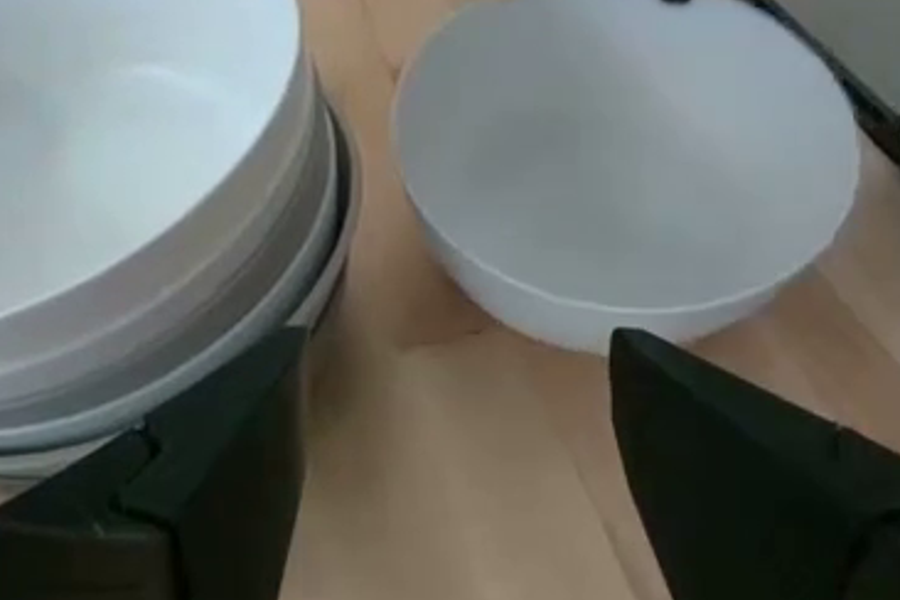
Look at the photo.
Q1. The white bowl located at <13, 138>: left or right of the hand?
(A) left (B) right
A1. A

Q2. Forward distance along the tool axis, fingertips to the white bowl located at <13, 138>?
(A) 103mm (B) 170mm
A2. B

